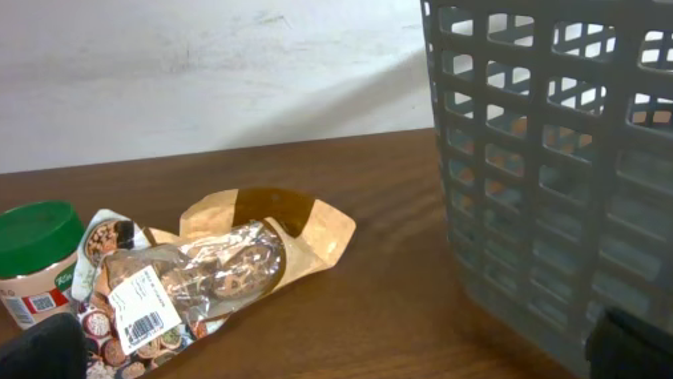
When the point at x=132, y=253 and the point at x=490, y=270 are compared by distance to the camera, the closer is the point at x=490, y=270.
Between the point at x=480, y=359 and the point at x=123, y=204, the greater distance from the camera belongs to the point at x=123, y=204.
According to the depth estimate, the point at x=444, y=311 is 12.8 inches from the camera.
